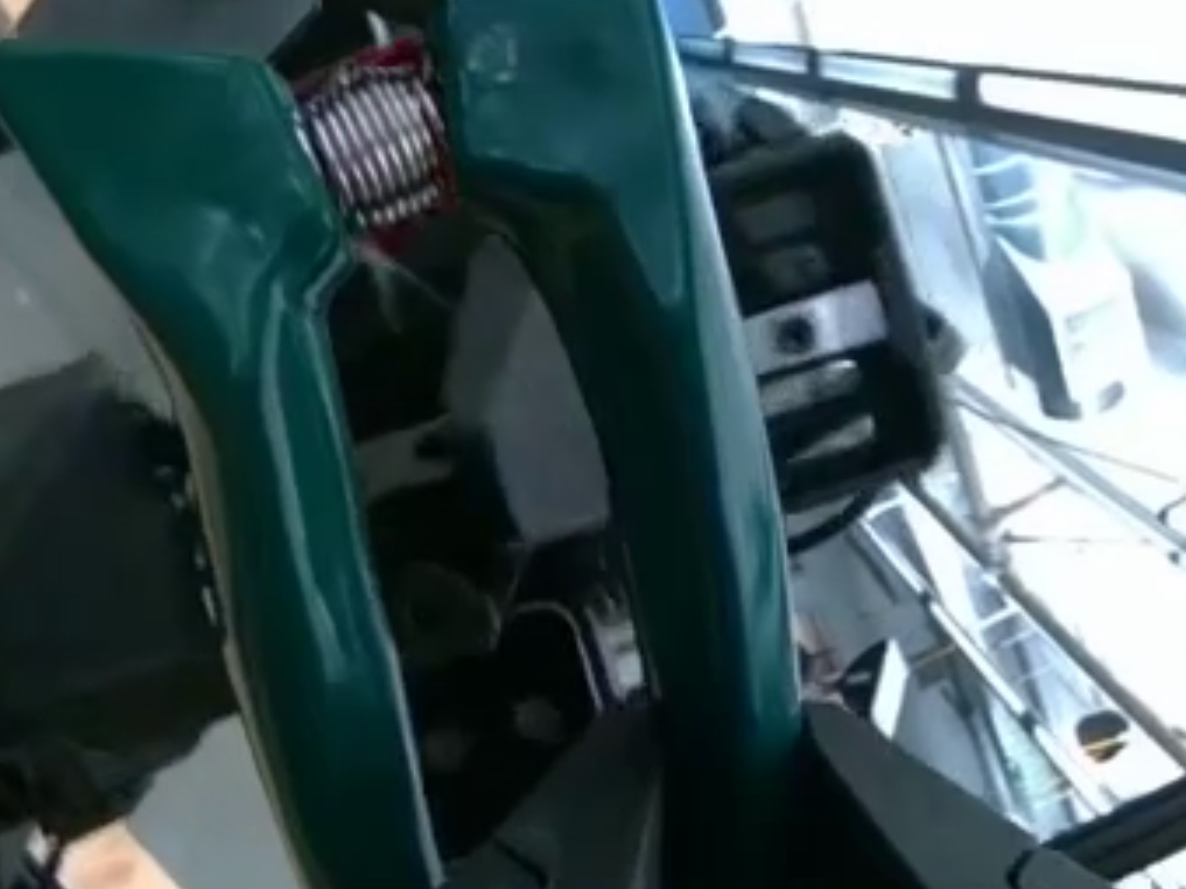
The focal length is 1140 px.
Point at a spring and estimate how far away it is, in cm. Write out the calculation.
Position in the image: (376, 106)
Opposite edges: (321, 164), (439, 120)
Size in pixels = sqrt((439 - 321)^2 + (164 - 120)^2) = 126 px
Physical size: about 1.0 cm
Distance = focal length * physical size / size in pixels = 1140 * 1.0 / 126 = 9.0 cm
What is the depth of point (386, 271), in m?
0.19
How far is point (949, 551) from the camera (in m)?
4.80
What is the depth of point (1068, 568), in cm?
427.4
